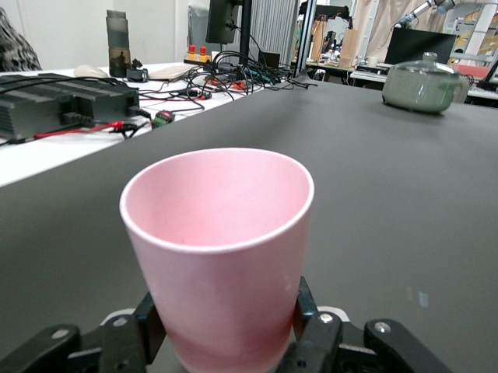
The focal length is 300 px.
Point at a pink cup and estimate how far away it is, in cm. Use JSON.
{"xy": [216, 217], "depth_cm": 14.6}
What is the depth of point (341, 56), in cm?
291.8
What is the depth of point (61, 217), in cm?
29.0
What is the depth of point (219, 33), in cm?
116.3
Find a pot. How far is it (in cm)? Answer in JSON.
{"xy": [424, 85], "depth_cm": 103.7}
